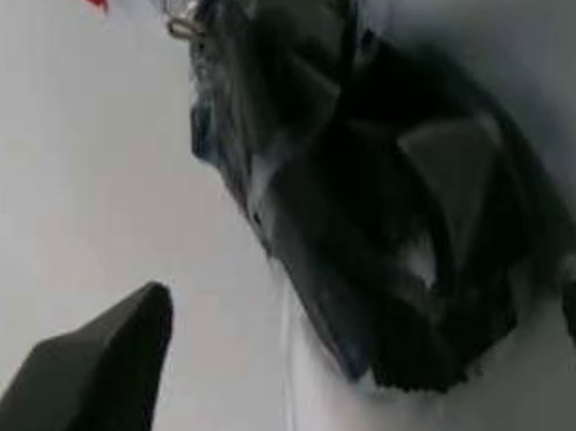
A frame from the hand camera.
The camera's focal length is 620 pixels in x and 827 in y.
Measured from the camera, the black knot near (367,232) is 0.142m away.
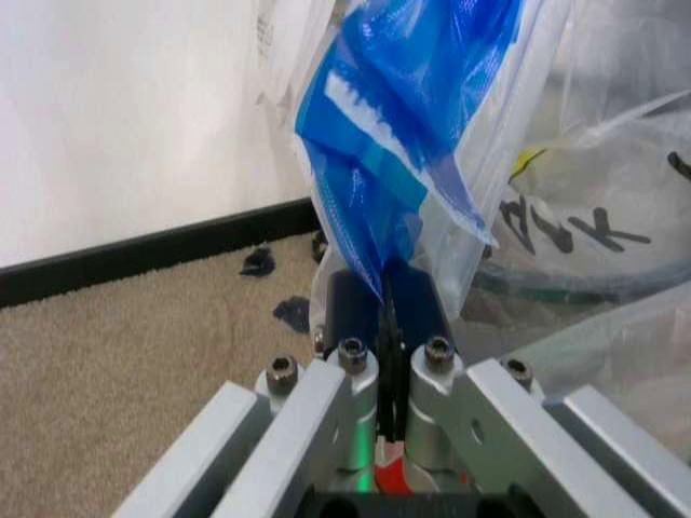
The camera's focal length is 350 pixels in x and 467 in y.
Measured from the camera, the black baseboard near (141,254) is 0.545m away.
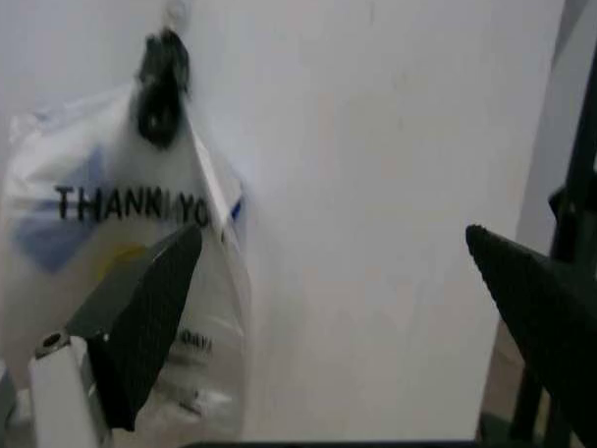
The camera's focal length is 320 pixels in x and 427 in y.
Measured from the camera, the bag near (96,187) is 0.385m away.
